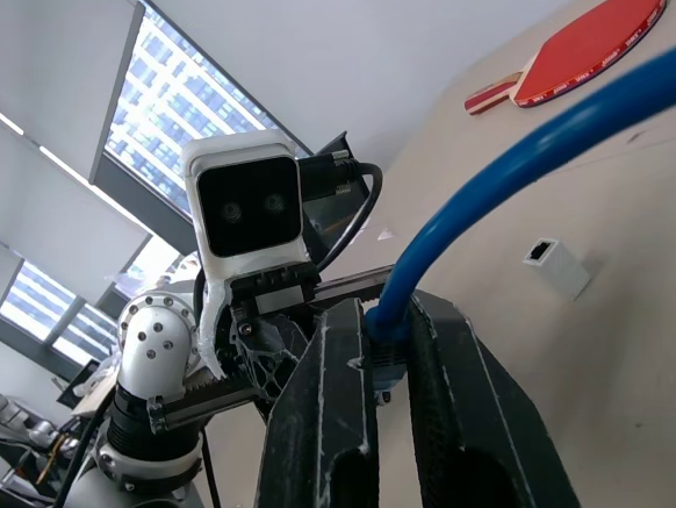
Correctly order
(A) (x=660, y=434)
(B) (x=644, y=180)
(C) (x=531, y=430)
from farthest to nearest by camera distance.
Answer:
(B) (x=644, y=180)
(A) (x=660, y=434)
(C) (x=531, y=430)

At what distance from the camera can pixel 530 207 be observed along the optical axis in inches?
13.90

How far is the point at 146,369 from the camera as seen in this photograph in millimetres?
277

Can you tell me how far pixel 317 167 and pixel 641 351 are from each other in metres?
0.17

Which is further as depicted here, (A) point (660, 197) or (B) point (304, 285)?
(A) point (660, 197)

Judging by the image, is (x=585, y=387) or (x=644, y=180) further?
(x=644, y=180)

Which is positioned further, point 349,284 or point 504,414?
point 349,284

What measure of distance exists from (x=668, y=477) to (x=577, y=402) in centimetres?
4.9

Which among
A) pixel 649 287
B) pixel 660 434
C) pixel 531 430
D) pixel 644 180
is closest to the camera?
pixel 531 430

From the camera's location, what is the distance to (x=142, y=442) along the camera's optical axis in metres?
0.29

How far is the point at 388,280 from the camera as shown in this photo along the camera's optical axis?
0.258 feet

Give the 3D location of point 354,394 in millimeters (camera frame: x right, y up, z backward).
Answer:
(2, -20, -64)

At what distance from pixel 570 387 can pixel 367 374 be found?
0.19 meters

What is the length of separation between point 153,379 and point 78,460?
2.98 inches

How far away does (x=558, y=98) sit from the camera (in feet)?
1.51

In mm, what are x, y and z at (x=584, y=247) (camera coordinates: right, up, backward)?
(151, 4, -279)

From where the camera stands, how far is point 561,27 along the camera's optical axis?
61.1cm

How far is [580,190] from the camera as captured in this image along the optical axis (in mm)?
323

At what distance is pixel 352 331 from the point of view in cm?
7.7

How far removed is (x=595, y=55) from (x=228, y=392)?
0.45m

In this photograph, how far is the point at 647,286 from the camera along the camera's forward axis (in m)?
0.23

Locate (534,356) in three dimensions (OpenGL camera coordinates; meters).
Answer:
(0.107, -0.056, -0.248)

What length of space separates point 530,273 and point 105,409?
290mm
